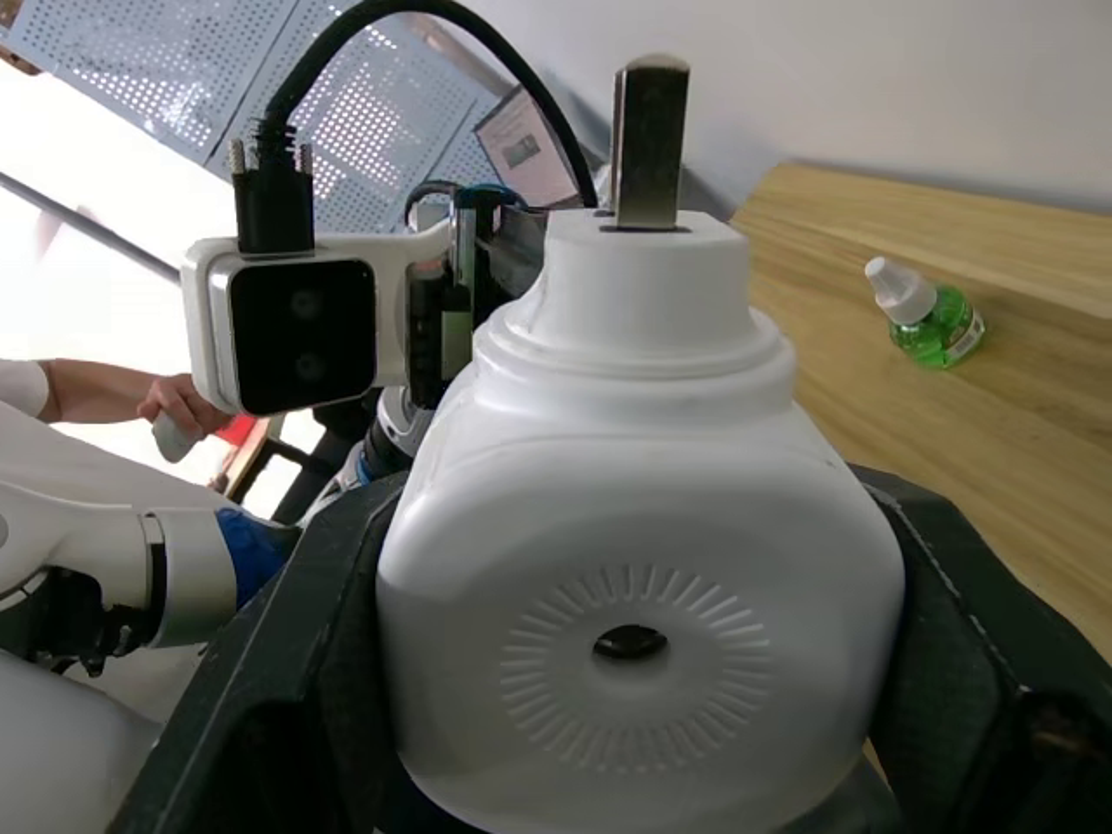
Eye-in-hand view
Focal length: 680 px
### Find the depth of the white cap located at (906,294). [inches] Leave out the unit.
16

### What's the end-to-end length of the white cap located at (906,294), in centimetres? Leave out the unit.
5

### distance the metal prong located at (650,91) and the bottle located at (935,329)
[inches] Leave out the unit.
17

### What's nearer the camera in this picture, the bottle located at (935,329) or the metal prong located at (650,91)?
metal prong

